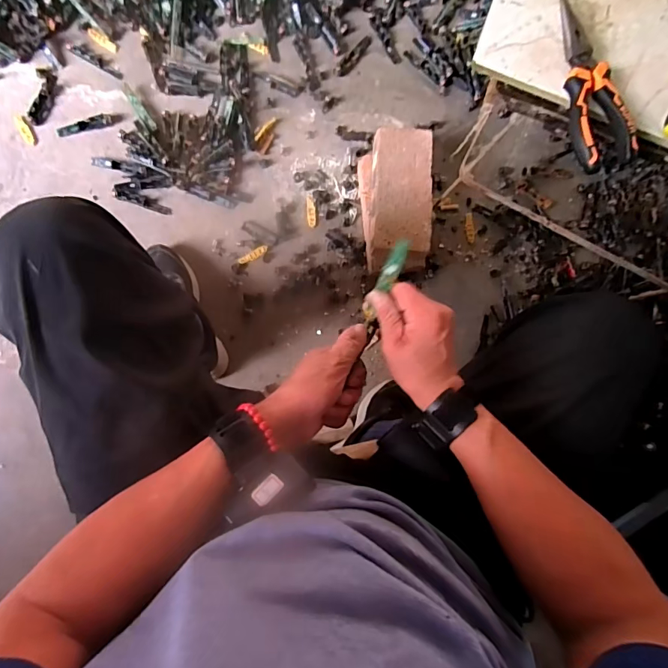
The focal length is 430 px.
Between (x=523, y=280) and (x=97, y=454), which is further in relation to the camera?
(x=523, y=280)

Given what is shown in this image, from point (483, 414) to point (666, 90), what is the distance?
0.350m

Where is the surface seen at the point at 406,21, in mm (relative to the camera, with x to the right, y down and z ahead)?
(131, -583, 877)

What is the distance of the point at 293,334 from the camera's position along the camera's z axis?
800mm

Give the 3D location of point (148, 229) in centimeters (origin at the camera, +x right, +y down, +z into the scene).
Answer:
(-34.3, -18.6, 78.2)

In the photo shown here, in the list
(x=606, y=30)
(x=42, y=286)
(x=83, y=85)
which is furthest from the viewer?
(x=83, y=85)

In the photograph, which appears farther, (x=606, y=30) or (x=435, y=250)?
(x=435, y=250)

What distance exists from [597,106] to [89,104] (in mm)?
799

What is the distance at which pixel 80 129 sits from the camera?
782mm

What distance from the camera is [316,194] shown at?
0.832 m

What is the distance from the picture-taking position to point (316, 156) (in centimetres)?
84.6

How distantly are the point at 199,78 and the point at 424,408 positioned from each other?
758 millimetres

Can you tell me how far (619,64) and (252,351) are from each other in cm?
60.7

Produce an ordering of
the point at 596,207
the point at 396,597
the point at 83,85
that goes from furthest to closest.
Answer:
the point at 596,207 → the point at 83,85 → the point at 396,597

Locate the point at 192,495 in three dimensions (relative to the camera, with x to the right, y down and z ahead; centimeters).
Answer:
(-10.8, 12.3, 30.9)

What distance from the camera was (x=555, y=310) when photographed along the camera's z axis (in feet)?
1.626

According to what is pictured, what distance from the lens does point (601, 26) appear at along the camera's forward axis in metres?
0.446

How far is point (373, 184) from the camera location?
784 millimetres

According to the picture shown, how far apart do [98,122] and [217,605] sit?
0.850m

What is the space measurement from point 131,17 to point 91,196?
0.327 metres

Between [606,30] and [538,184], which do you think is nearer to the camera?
[606,30]

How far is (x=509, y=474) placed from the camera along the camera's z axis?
358mm

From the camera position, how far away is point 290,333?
2.622 ft
